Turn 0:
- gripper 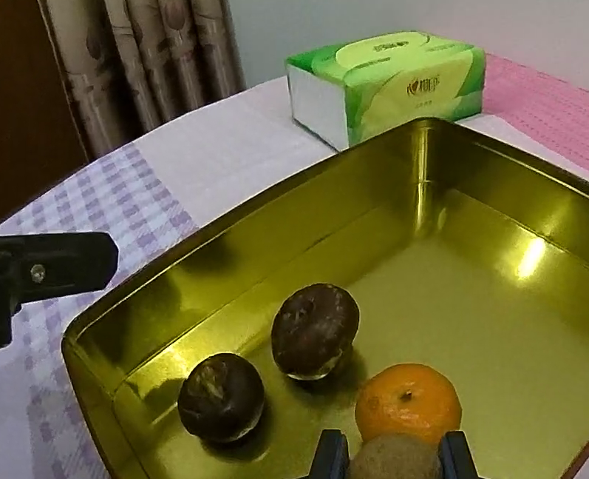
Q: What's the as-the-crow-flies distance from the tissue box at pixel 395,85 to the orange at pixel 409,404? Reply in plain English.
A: Looks like 23.4 cm.
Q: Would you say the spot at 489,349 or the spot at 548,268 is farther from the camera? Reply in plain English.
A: The spot at 548,268.
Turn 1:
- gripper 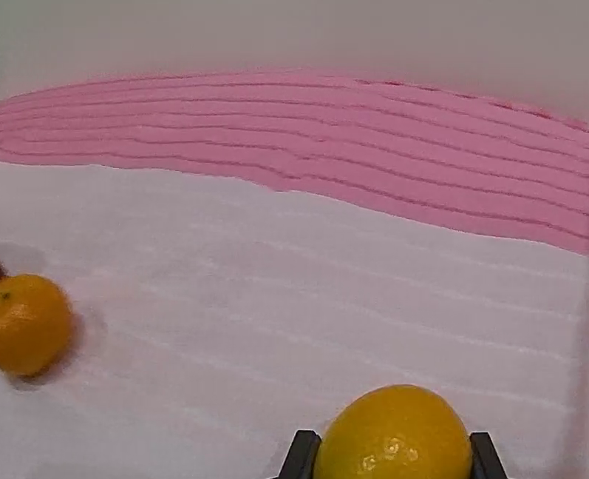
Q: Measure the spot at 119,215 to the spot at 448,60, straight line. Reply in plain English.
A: Roughly 22.6 cm in a straight line.
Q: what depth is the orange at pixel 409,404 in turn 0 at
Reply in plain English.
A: 14.1 cm, roughly.
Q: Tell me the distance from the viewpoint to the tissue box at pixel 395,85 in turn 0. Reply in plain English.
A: It's about 30.5 cm away.
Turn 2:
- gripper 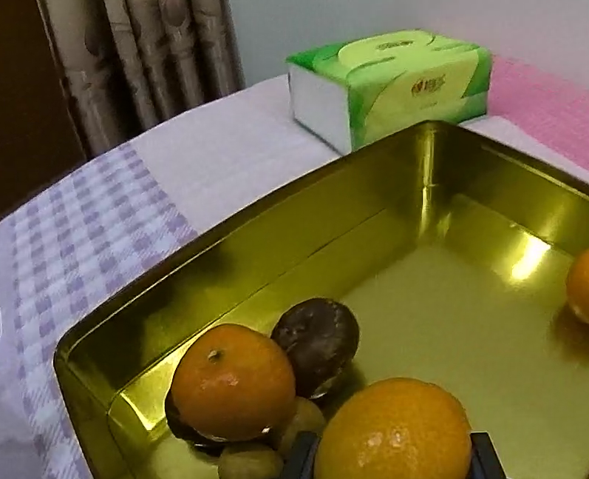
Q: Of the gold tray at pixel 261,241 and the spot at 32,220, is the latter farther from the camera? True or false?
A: true
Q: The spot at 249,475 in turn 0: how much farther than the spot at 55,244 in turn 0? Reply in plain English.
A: Close to 4.3 cm.
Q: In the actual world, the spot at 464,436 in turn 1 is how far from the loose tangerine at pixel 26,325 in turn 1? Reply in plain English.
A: It comes to 14.8 cm.
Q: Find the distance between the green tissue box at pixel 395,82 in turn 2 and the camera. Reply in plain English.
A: Roughly 29.2 cm from the viewpoint.
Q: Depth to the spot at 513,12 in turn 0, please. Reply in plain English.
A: Approximately 41.8 cm.
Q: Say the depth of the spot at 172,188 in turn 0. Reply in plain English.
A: Close to 33.9 cm.
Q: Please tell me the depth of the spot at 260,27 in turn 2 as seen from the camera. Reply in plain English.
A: About 93.6 cm from the camera.
